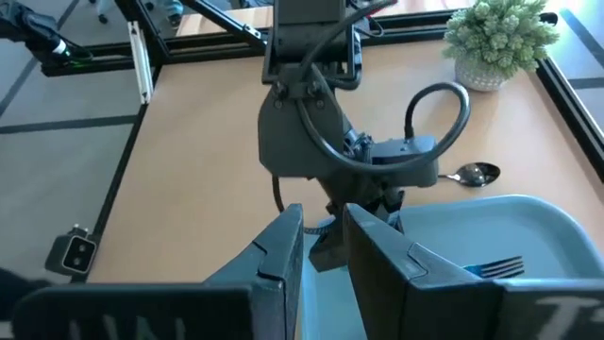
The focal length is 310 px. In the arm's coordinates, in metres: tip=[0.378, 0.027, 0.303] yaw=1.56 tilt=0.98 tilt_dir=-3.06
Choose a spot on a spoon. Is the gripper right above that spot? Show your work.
Spoon: at (478, 174)
Spot straight below the gripper: (346, 338)
Error right in the picture ≈ 0.215 m
Error up in the picture ≈ 0.213 m
Picture right, in the arm's axes = (cos(yaw), sin(yaw)) = (cos(1.56), sin(1.56)) = (0.011, 1.000)
Picture up, in the arm's axes = (-sin(yaw), cos(yaw)) = (-1.000, 0.011)
Move = error right × picture right + error up × picture up = 0.215 × (0.011, 1.000) + 0.213 × (-1.000, 0.011) = (-0.211, 0.217) m
New position = tip + move = (0.378, 0.027) + (-0.211, 0.217) = (0.167, 0.244) m
Distance to move = √((-0.211)² + 0.217²) = 0.303 m
Lined up (within 0.02 m)? 0.303 ≥ 0.02, so no
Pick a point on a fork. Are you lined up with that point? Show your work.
Fork: at (506, 268)
Spot straight below the gripper: (346, 338)
Error right in the picture ≈ 0.208 m
Error up in the picture ≈ 0.076 m
Picture right, in the arm's axes = (cos(yaw), sin(yaw)) = (cos(1.56), sin(1.56)) = (0.011, 1.000)
Picture up, in the arm's axes = (-sin(yaw), cos(yaw)) = (-1.000, 0.011)
Move = error right × picture right + error up × picture up = 0.208 × (0.011, 1.000) + 0.076 × (-1.000, 0.011) = (-0.074, 0.209) m
New position = tip + move = (0.378, 0.027) + (-0.074, 0.209) = (0.304, 0.236) m
Distance to move = √((-0.074)² + 0.209²) = 0.222 m
Lined up (within 0.02 m)? 0.222 ≥ 0.02, so no
